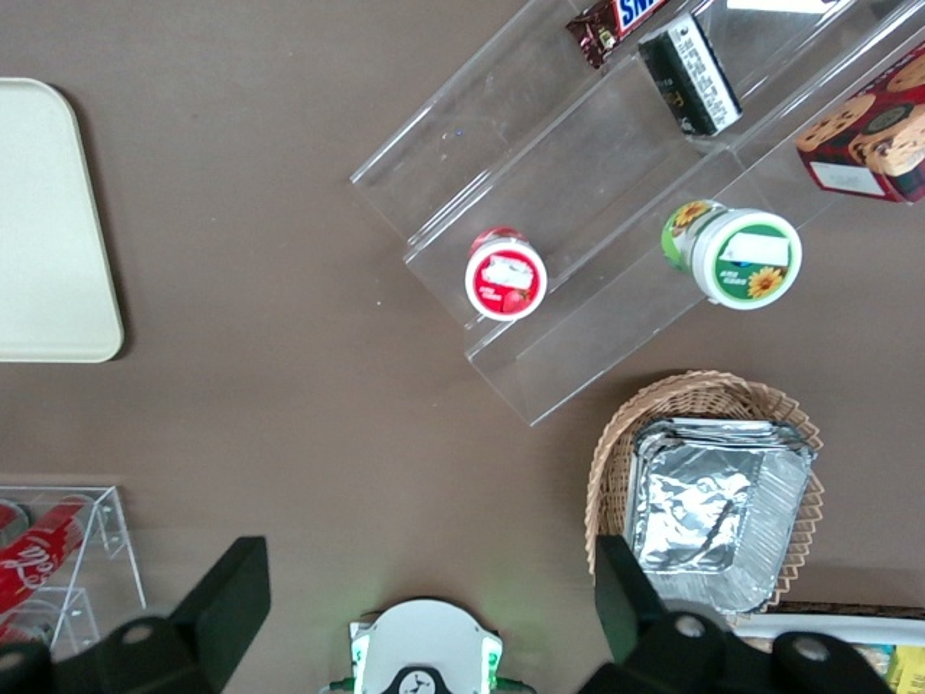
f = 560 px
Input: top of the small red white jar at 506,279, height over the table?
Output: about 17.1 cm
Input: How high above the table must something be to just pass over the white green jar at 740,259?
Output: about 23.5 cm
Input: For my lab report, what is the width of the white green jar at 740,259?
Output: about 5.2 cm
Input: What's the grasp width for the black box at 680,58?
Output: about 4.1 cm
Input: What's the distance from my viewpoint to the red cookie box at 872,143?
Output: about 29.1 cm
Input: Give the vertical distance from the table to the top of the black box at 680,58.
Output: about 14.5 cm
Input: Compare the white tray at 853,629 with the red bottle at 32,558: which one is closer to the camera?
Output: the red bottle
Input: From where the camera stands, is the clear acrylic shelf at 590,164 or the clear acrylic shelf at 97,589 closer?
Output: the clear acrylic shelf at 590,164
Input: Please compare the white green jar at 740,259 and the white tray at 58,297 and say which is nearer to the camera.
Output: the white green jar
